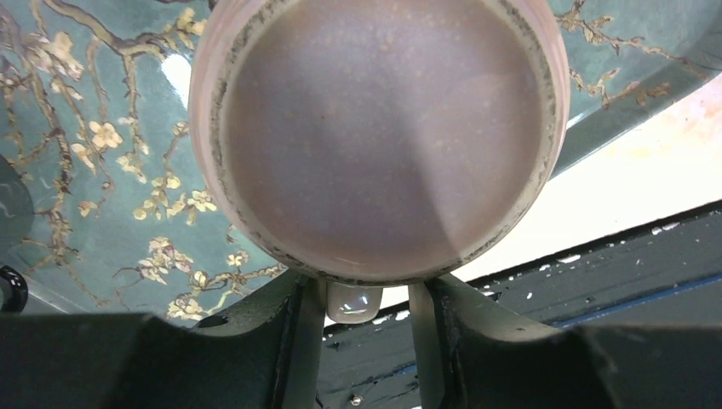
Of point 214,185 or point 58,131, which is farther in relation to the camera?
point 58,131

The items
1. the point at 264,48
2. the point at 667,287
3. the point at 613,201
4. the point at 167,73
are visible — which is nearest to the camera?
the point at 264,48

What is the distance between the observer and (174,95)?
18.0 centimetres

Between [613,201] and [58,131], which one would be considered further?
[613,201]

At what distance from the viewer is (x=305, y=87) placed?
0.249ft

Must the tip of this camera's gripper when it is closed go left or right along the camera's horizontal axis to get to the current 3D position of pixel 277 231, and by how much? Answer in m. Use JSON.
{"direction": "left", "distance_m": 0.022}

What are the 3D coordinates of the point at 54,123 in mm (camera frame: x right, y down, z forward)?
(-158, -41, 184)

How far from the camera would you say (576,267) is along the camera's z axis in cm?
25.9

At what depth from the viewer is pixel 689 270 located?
10.41 inches

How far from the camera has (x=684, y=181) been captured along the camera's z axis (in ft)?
0.75

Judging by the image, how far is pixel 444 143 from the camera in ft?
0.27

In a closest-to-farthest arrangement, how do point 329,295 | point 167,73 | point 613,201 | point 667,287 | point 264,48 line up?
point 264,48, point 329,295, point 167,73, point 613,201, point 667,287

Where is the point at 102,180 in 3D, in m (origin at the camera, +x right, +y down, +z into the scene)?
(-0.146, -0.013, 0.202)

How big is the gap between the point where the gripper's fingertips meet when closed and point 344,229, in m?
0.06

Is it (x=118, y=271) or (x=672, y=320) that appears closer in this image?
(x=118, y=271)

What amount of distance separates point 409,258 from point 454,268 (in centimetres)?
1.4

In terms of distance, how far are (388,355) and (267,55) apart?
27.0 centimetres

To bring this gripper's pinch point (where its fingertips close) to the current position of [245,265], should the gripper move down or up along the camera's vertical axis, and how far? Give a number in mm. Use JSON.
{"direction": "down", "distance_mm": 20}

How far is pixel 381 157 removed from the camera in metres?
0.08

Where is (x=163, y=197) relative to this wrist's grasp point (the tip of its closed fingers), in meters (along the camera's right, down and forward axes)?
(-0.117, -0.023, 0.060)

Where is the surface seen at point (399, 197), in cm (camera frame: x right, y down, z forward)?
(0.8, -0.2, 8.8)

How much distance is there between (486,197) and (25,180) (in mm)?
243

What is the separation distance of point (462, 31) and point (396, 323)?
241mm

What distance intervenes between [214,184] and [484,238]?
0.222ft

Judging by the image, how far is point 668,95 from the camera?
18.3 cm

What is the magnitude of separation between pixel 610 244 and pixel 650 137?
7.7 cm

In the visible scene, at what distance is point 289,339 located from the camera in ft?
0.25
